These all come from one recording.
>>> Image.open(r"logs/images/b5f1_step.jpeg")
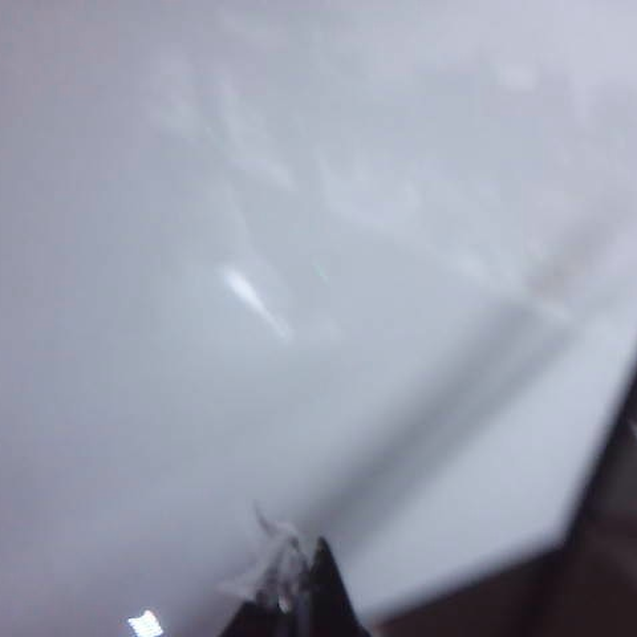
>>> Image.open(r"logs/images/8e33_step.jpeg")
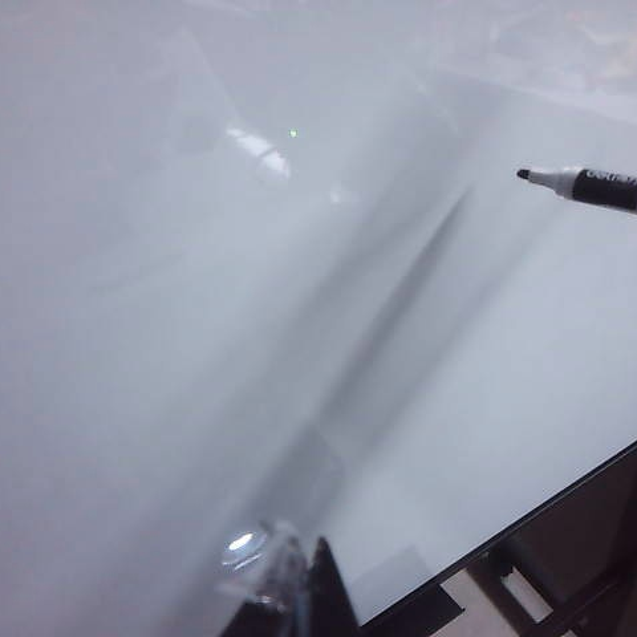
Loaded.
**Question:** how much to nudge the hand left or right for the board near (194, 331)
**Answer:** Left by 6.6 cm.

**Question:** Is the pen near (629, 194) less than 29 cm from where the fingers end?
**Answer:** Yep.

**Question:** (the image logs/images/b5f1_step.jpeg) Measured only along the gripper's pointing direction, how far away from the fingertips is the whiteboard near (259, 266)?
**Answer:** 29.2 cm.

